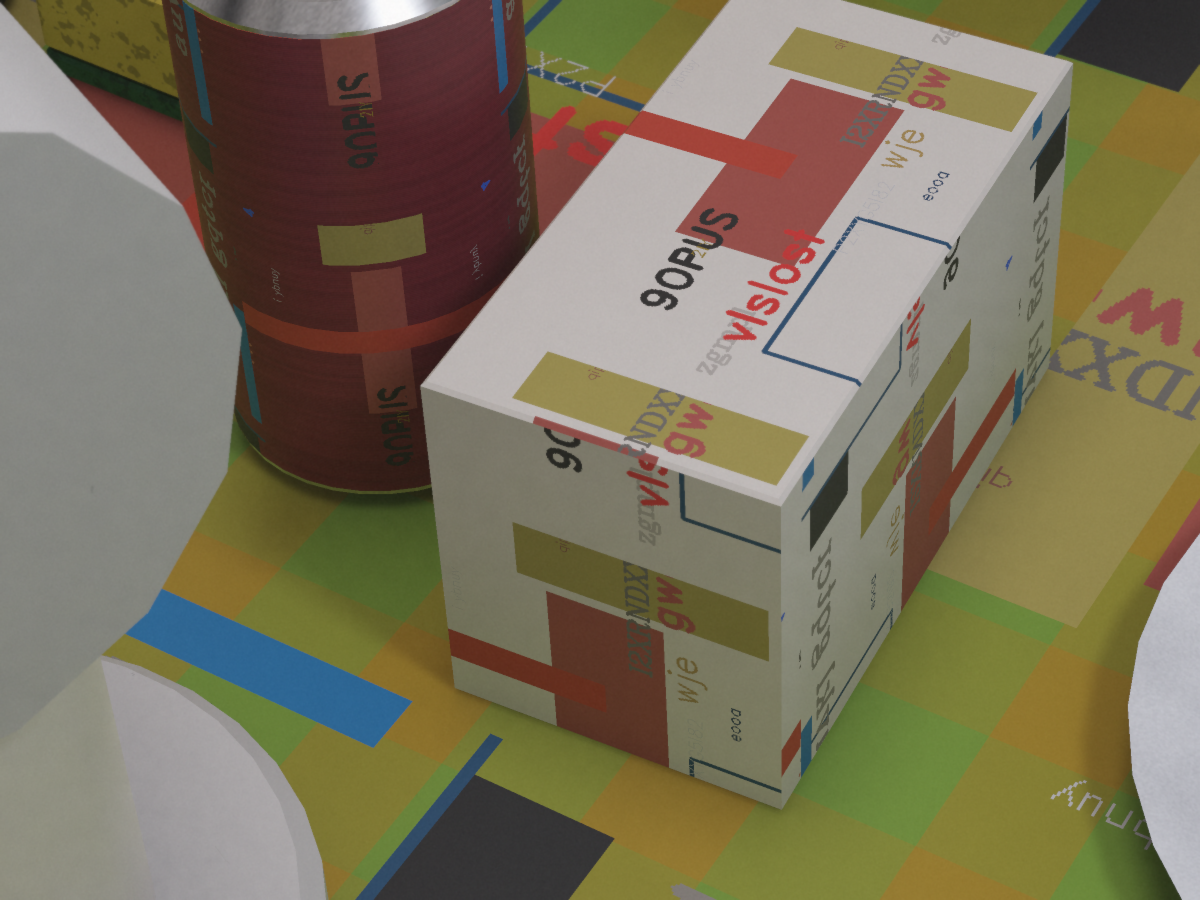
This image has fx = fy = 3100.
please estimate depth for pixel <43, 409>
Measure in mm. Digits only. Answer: 380
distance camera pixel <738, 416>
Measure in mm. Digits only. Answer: 523
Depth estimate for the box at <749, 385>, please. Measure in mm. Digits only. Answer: 528
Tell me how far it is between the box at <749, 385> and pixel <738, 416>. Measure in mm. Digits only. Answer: 8
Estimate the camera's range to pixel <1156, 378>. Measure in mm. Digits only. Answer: 641
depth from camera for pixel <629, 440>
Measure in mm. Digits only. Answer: 520
